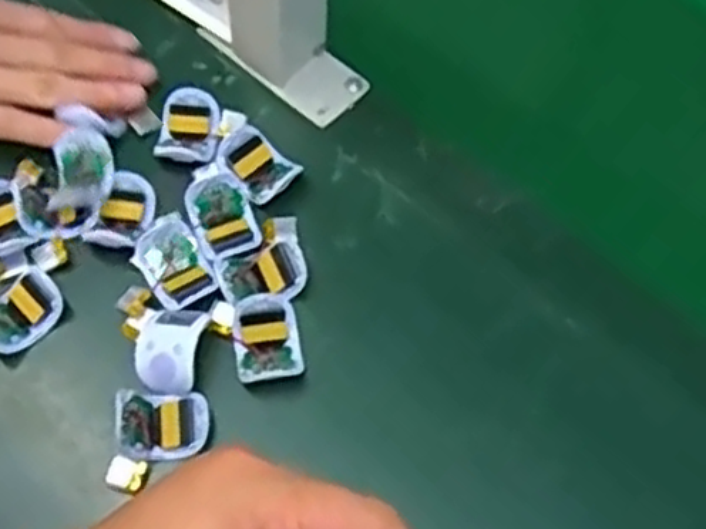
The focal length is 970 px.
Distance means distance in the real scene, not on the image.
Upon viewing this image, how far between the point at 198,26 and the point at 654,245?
0.348 meters

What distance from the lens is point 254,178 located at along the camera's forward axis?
49.4 cm

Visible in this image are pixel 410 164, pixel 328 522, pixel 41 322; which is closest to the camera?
pixel 328 522

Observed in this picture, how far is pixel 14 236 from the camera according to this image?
475mm

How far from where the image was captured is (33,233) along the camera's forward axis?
474 millimetres

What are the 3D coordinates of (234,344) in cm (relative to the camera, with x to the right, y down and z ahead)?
(-5.7, 3.8, 45.9)

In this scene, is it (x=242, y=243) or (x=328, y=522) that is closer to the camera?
(x=328, y=522)

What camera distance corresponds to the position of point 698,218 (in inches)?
27.05

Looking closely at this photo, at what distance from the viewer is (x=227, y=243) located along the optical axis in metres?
0.479

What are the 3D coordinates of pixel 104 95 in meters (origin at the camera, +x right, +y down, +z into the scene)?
(-0.128, -0.087, 0.493)

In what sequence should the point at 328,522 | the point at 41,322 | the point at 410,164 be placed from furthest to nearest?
the point at 410,164
the point at 41,322
the point at 328,522

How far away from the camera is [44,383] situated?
0.448 metres

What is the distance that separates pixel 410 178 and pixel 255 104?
0.095m

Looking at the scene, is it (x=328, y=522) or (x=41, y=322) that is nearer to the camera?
(x=328, y=522)

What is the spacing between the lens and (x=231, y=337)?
462 mm

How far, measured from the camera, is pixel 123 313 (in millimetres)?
466

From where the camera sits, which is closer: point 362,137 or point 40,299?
point 40,299

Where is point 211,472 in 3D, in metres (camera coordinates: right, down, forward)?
(-0.043, 0.063, 0.290)

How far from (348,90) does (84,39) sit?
0.470 feet

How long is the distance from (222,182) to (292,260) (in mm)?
56

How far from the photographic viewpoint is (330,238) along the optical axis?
1.606ft

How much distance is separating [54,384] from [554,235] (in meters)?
0.257

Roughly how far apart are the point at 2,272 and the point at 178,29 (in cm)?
17.2
